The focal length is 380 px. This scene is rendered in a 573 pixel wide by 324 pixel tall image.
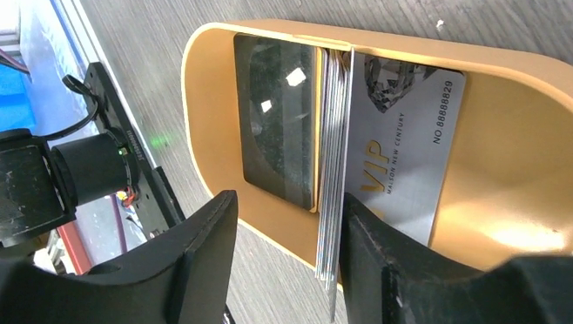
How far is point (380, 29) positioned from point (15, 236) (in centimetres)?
31.6

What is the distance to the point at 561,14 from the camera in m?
0.112

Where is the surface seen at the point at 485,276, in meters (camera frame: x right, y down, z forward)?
(0.021, 0.012, 0.040)

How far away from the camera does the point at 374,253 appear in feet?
0.276

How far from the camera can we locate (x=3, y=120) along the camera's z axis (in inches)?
24.57

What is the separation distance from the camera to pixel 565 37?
113mm

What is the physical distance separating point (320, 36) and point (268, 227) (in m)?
0.102

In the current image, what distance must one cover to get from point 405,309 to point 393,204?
0.109m

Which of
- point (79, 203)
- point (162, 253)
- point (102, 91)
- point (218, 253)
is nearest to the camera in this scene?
point (162, 253)

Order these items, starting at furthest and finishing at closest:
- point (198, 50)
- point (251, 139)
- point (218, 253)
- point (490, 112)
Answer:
point (251, 139), point (198, 50), point (490, 112), point (218, 253)

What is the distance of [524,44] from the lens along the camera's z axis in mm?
121

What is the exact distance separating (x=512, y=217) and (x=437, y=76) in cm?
5.9

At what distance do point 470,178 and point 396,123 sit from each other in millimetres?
35

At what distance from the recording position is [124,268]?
74 millimetres

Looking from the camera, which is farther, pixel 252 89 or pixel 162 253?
pixel 252 89

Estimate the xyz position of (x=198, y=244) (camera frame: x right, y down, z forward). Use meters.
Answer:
(-0.021, 0.020, 0.091)

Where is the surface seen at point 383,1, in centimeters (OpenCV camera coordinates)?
(4.0, -6.6, 15.1)

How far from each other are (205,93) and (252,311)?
0.660ft

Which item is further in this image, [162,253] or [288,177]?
[288,177]

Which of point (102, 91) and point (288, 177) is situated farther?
point (102, 91)

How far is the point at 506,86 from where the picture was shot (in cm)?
12.5

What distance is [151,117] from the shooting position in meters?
0.344

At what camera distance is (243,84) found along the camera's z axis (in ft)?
0.666
